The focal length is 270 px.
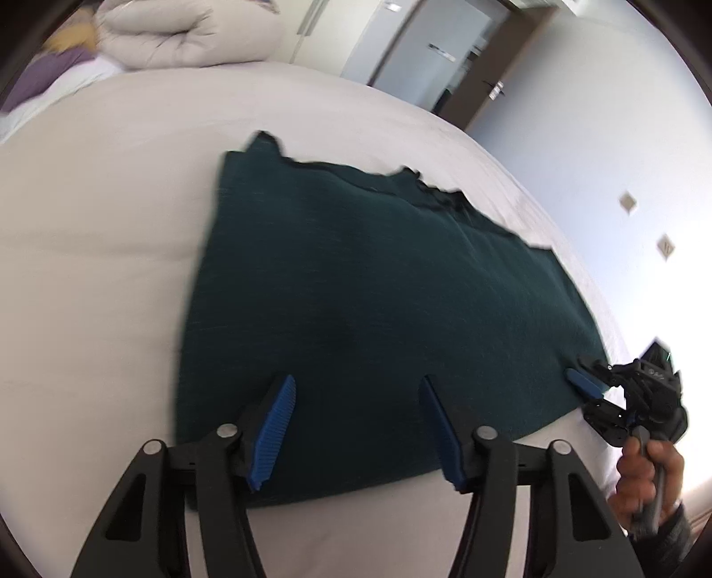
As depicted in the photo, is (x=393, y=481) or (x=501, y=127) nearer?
(x=393, y=481)

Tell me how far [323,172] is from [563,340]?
0.316 metres

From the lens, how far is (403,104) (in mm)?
966

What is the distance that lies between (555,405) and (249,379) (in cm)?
26.1

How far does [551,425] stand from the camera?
184 millimetres

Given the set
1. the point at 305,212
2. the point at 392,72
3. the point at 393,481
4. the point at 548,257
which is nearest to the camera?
the point at 393,481

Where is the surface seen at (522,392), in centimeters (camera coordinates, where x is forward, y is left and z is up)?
(18.4, -13.5, -7.0)

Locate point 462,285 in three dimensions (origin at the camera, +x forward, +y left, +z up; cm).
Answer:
(20.9, -8.6, 1.7)

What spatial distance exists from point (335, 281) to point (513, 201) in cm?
62.2

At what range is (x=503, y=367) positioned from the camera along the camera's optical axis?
0.187 meters

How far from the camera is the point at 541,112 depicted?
1180mm

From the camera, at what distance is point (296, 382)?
122mm

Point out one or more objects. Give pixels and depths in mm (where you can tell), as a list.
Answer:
- white bed [98, 266]
- dark green garment [378, 320]: 158 mm

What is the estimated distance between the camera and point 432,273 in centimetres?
19.9

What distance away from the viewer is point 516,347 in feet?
0.672

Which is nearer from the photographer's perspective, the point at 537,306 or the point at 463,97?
the point at 537,306

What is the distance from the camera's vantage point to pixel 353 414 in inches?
4.88

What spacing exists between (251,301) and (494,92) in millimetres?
2289
